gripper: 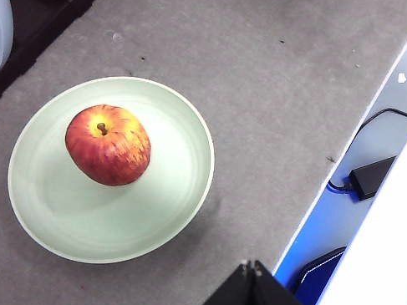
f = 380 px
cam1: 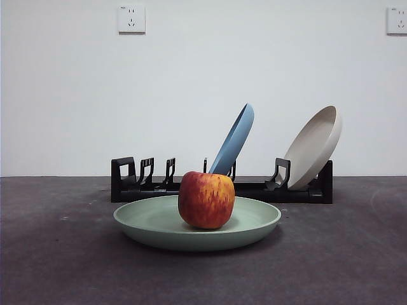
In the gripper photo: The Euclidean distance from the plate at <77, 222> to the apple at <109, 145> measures nine centimetres.
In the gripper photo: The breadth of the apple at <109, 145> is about seven centimetres.
